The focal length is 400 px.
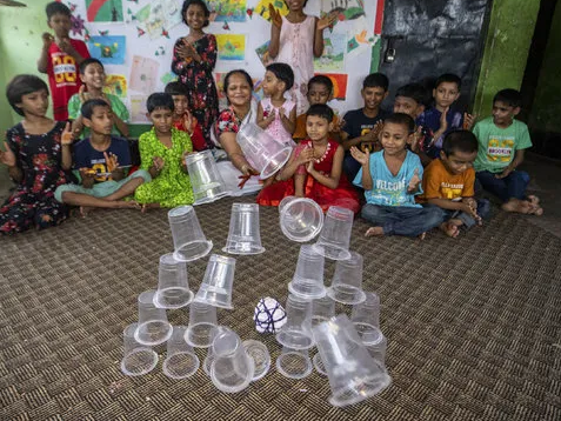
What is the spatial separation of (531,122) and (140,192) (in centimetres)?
565

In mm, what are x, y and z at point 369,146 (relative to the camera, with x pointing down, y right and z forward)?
(-557, 763, 3527)

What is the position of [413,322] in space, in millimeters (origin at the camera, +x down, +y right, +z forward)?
(531, 621, 1933)

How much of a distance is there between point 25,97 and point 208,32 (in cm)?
183

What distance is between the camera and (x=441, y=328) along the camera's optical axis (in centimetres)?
191

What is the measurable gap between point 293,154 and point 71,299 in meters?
1.97

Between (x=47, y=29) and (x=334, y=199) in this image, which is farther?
(x=47, y=29)

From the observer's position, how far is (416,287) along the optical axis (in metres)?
2.23

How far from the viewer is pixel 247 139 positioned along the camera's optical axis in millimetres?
2844

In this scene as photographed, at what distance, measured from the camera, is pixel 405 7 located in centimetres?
379

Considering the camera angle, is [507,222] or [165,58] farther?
[165,58]

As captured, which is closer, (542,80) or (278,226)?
(278,226)

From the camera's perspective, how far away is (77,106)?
135 inches

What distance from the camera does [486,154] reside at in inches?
143

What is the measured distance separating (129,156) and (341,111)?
214 centimetres

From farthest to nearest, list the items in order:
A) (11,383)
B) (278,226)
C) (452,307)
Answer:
(278,226) > (452,307) > (11,383)

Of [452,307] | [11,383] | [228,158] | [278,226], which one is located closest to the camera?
[11,383]

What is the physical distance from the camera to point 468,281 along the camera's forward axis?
2.33 m

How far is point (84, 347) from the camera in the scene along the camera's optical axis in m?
1.62

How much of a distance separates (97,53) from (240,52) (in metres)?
1.43

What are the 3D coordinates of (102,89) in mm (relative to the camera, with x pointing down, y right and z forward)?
(-1197, -1765, 3783)

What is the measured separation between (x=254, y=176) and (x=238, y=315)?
70.6 inches

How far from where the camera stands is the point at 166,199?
10.4 feet
